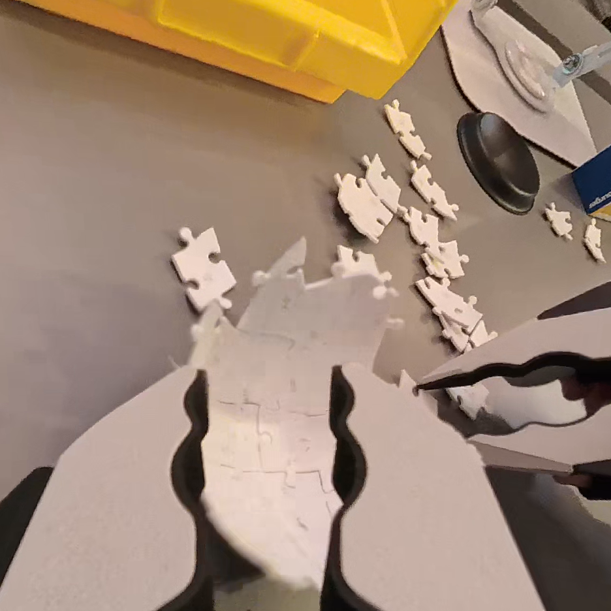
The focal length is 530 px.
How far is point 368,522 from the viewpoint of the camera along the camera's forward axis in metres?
0.08

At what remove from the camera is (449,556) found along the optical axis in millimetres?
71

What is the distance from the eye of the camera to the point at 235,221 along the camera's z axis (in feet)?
0.86

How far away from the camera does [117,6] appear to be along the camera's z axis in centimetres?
24.0

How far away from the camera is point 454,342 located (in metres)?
0.32

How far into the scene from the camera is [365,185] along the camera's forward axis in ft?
1.10

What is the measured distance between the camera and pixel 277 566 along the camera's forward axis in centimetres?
15.2

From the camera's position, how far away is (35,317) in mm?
183

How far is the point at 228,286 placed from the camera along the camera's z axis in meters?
0.24
